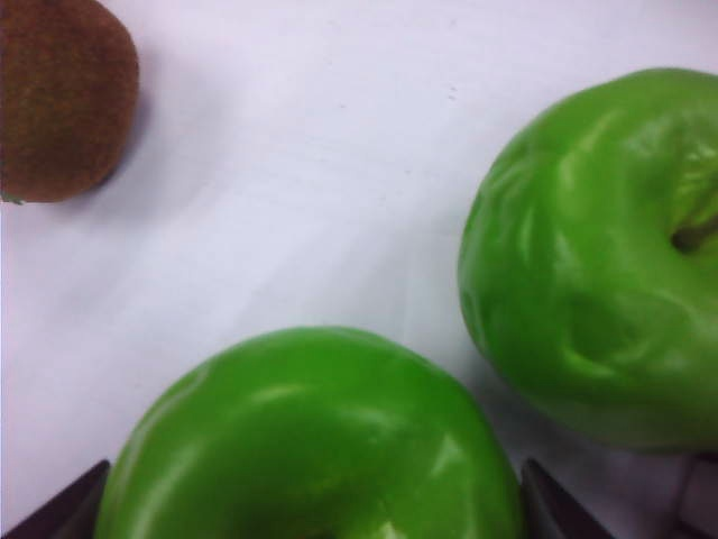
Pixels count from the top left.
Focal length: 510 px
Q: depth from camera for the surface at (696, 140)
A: 3.6 inches.
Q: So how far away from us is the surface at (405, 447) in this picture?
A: 3.3 inches.
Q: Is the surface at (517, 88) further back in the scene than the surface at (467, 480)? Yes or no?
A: Yes.
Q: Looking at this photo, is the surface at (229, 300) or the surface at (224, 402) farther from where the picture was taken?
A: The surface at (229, 300).
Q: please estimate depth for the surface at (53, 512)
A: 3.1 inches.
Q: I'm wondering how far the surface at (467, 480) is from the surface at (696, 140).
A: 2.8 inches.
